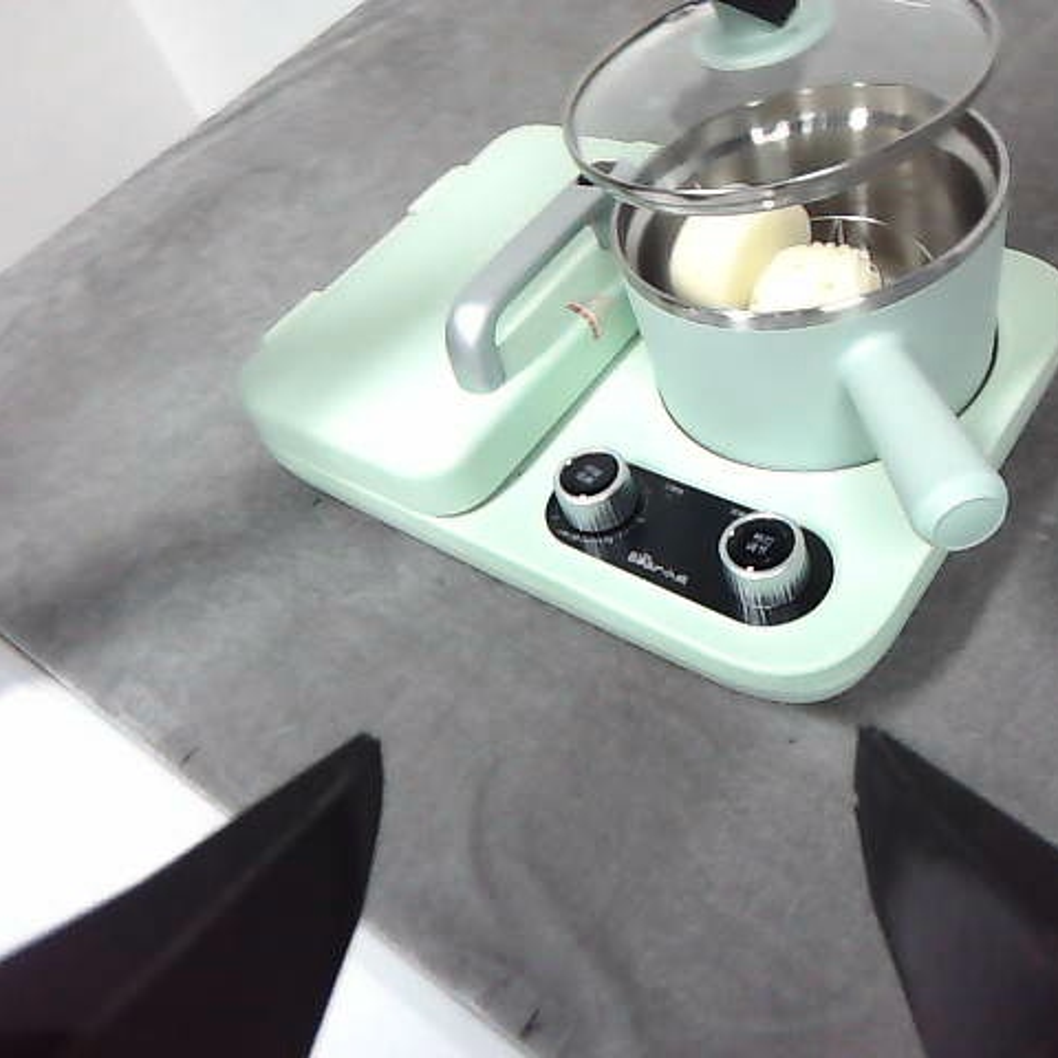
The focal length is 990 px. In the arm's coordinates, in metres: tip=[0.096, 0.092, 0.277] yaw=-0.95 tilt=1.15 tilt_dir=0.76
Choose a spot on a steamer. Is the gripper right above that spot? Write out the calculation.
Steamer: at (816, 353)
Going straight down, the gripper lands: below the image
Gap right in the image ~ 0.038 m
Gap up in the image ~ 0.235 m
Image right, in the arm's axes = (cos(yaw), sin(yaw)) = (cos(-0.95), sin(-0.95)) = (0.582, -0.813)
Image up, in the arm's axes = (-sin(yaw), cos(yaw)) = (0.813, 0.582)
Move = gap right * image right + gap up * image up = 0.038 * (0.582, -0.813) + 0.235 * (0.813, 0.582) = (0.213, 0.106) m
Goal = tip + move = (0.096, 0.092) + (0.213, 0.106) = (0.309, 0.198) m
Distance to move = sqrt(0.213**2 + 0.106**2) = 0.238 m
Lined up (within 0.02 m)? 0.238 >= 0.02, so no
